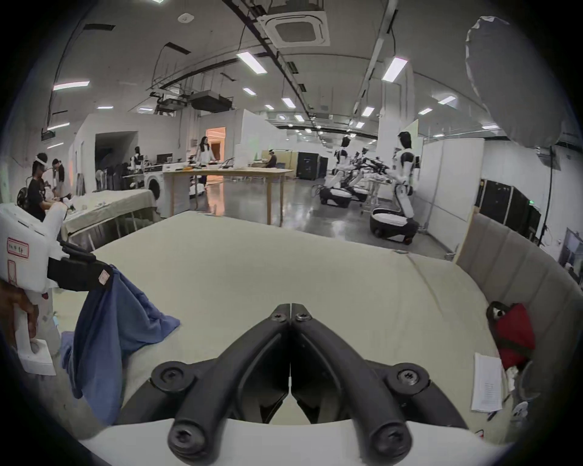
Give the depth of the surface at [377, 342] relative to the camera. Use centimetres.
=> Around 36.4 centimetres
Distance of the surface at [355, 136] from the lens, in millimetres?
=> Around 6593 millimetres
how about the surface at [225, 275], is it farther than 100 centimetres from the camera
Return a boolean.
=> False
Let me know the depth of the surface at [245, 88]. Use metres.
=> Around 5.421 metres
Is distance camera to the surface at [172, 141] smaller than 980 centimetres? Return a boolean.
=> True
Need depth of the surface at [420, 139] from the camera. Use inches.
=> Around 114.0 inches
